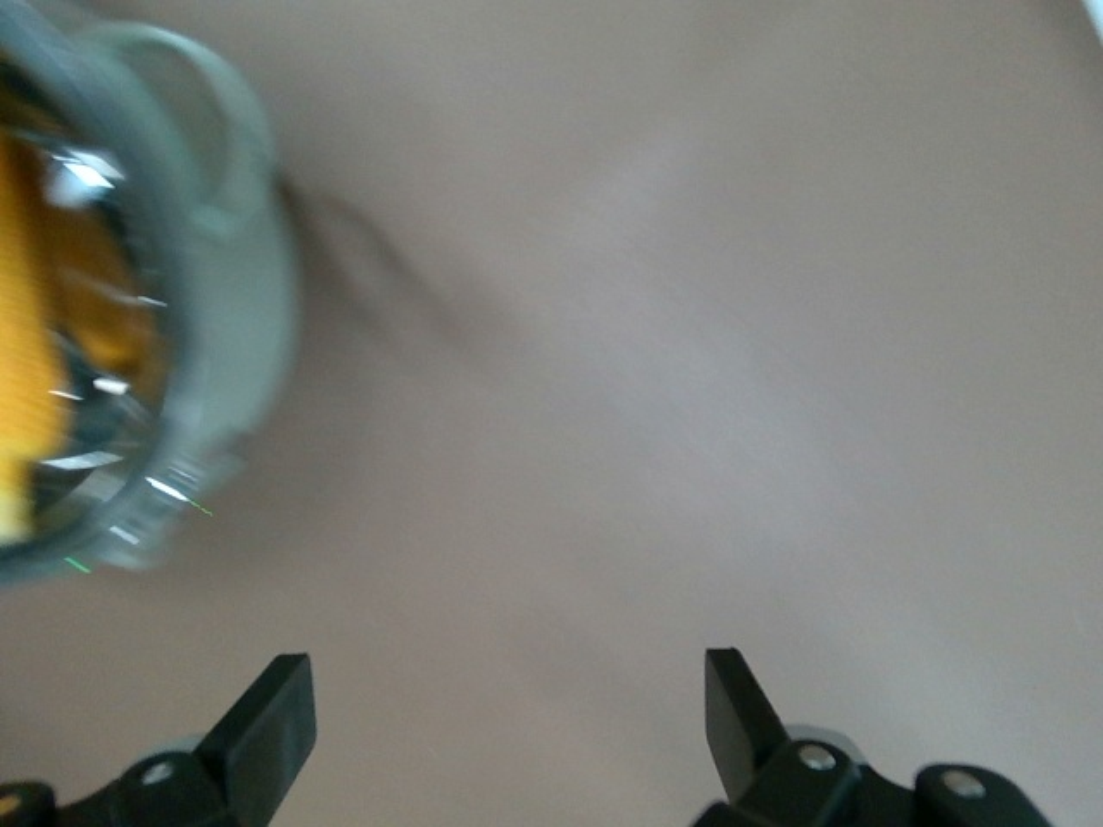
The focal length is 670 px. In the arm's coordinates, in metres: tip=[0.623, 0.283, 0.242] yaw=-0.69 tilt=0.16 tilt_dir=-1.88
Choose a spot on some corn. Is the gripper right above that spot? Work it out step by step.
Corn: pixel (31, 366)
Where the gripper would land: (508, 412)
Offset right in the image ≈ -0.173 m
Offset up in the image ≈ 0.058 m
Image right, in the arm's axes = (cos(yaw), sin(yaw)) = (cos(-0.69), sin(-0.69)) = (0.771, -0.637)
Image up, in the arm's axes = (-sin(yaw), cos(yaw)) = (0.637, 0.771)
Move = offset right · image right + offset up · image up = -0.173 · (0.771, -0.637) + 0.058 · (0.637, 0.771) = (-0.096, 0.155) m
New position = tip + move = (0.623, 0.283) + (-0.096, 0.155) = (0.527, 0.438) m
Length of the move = √((-0.096)² + 0.155²) = 0.182 m
Lined up (within 0.02 m)? 0.182 ≥ 0.02, so no
